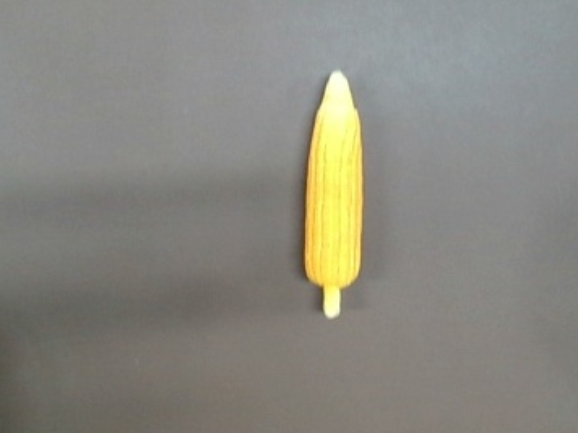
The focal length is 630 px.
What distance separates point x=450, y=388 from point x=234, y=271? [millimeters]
234
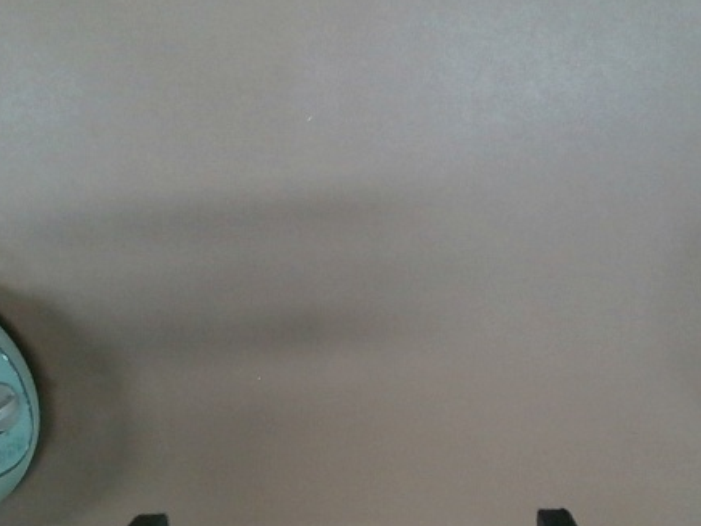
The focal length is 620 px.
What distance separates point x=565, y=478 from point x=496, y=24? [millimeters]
416
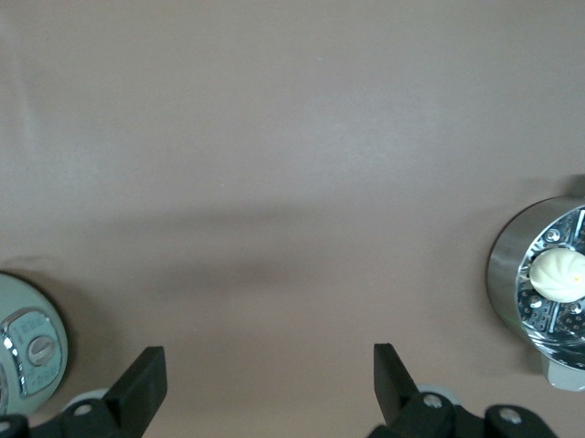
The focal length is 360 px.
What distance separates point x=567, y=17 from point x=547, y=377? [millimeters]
508
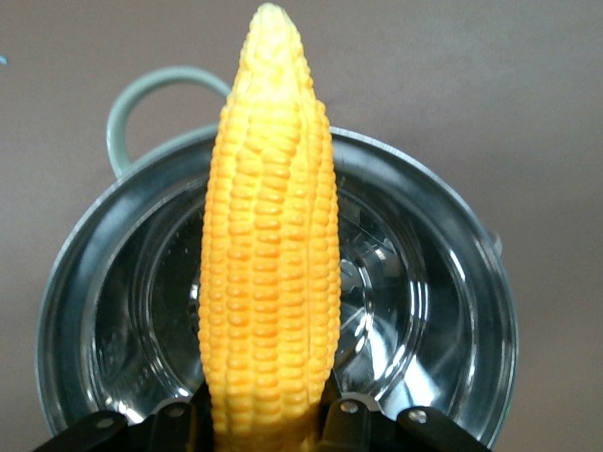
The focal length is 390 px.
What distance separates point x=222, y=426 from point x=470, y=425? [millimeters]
144
